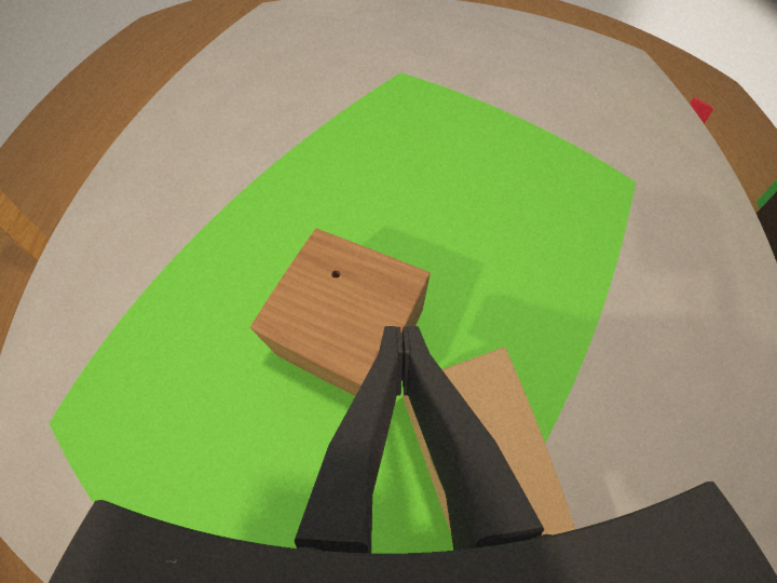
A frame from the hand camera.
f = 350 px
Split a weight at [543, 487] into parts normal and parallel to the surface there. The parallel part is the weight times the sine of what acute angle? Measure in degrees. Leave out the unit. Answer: 0
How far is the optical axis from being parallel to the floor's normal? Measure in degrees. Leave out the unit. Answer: 27
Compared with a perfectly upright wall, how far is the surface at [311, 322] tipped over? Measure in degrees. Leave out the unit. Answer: 90
